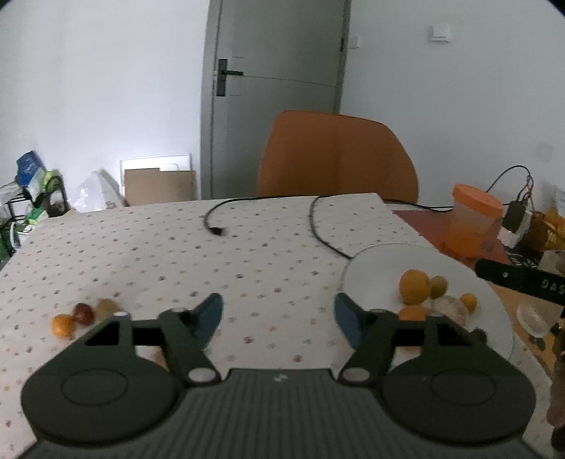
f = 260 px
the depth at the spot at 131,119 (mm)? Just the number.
1311

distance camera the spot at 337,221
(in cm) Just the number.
43.7

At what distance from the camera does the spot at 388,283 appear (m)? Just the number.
0.286

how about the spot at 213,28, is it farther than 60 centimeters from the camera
yes

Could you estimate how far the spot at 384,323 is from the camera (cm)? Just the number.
8.9

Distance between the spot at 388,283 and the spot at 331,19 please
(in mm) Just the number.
1788

